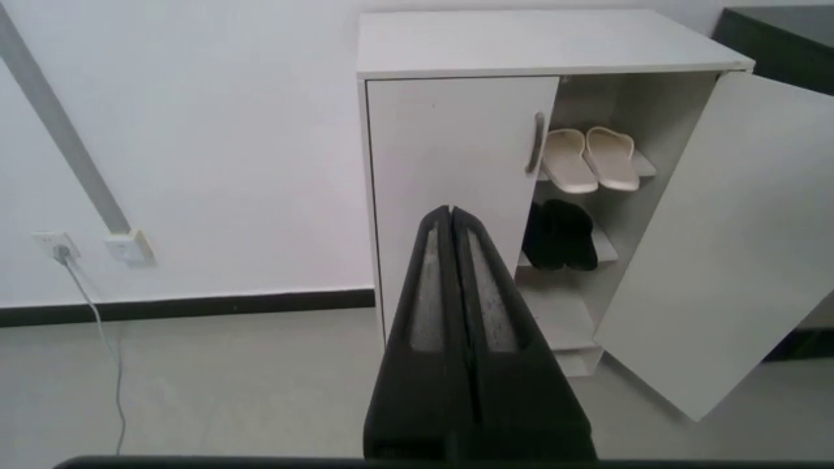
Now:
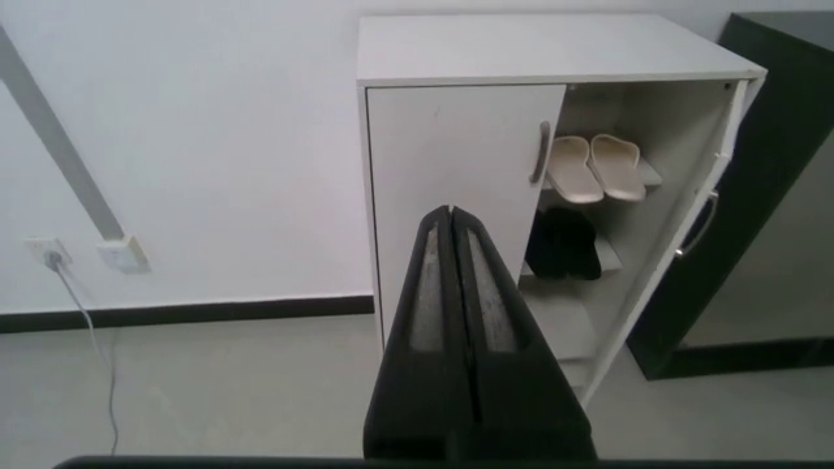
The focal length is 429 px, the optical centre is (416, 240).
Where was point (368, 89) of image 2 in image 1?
[367, 81]
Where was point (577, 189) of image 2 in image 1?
[573, 180]
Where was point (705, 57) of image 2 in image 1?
[696, 50]
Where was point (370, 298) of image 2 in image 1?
[371, 292]
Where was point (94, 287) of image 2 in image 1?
[101, 281]
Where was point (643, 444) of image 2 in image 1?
[640, 433]
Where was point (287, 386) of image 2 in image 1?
[290, 377]
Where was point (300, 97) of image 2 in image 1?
[302, 92]
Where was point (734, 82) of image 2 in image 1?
[723, 73]
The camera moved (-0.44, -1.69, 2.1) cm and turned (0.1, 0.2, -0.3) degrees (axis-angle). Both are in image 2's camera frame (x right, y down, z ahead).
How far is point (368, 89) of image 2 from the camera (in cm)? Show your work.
Same point in image 1: (367, 81)
Lens distortion: small
With the camera's turn undone = (367, 81) rotated by (-0.1, -0.2, 0.3) degrees = (366, 82)
Shift in y = 82 - 89 = -7 px, too small to triangulate
Depth ≈ 56.0 cm
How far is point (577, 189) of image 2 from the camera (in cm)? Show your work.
Same point in image 1: (573, 180)
Lens distortion: small
With the camera's turn undone = (573, 180) rotated by (-0.1, -0.2, 0.3) degrees = (572, 182)
Shift in y = 182 - 189 = -7 px, too small to triangulate
Depth ≈ 76.9 cm
